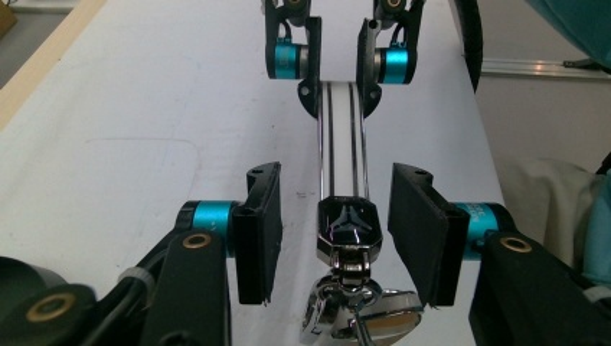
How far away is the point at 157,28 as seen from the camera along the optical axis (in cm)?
42.8

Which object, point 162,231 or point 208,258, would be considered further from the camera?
point 162,231

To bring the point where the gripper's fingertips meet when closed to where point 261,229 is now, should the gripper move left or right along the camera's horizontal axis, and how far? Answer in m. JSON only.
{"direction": "left", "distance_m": 0.020}

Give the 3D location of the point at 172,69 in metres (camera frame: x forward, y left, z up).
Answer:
(0.375, 0.161, 0.124)

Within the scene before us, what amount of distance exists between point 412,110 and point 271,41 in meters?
0.213

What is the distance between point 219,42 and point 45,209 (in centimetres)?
26.3

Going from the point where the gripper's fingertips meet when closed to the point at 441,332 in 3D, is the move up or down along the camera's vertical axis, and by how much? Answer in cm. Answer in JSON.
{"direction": "down", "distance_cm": 9.7}

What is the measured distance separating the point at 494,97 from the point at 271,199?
130.2cm

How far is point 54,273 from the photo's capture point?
242 millimetres

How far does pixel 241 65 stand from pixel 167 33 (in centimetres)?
13.4

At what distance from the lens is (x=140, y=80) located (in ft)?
1.216

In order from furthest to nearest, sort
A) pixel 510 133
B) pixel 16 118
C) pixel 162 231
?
pixel 510 133 > pixel 16 118 > pixel 162 231

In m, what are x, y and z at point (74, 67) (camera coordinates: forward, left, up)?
(0.397, 0.296, 0.136)

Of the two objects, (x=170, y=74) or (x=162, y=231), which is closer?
(x=162, y=231)

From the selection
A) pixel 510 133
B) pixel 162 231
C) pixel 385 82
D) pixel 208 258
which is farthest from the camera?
pixel 510 133

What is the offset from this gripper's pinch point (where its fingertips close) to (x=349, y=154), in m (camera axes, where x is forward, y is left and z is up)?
(-0.001, -0.006, 0.014)

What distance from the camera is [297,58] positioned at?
0.434 feet

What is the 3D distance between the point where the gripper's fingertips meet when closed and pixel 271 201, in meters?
0.033

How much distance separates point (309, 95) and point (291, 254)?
145 mm

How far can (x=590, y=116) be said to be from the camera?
105.4cm

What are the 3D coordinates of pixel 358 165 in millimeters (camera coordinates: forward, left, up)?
(109, -18, 3)

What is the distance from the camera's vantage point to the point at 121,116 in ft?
1.116

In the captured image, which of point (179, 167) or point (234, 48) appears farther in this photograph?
point (234, 48)

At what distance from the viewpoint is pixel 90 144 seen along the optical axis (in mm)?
321

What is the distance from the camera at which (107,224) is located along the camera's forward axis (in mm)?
270

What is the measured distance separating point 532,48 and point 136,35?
146.0 cm

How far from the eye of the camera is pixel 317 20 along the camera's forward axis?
12.7cm
